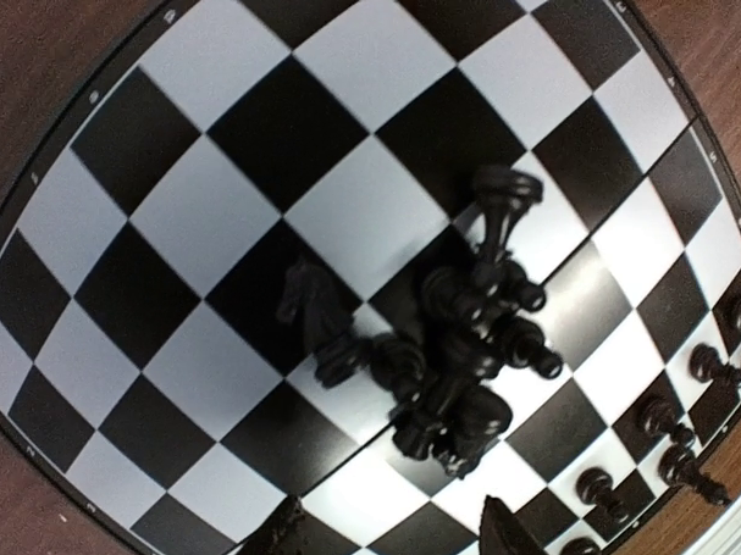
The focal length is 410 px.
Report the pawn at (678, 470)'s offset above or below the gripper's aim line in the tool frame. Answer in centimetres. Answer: down by 3.3
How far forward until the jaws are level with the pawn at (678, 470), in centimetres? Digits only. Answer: 3.3
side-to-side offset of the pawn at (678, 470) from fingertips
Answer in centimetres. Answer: right by 12.1
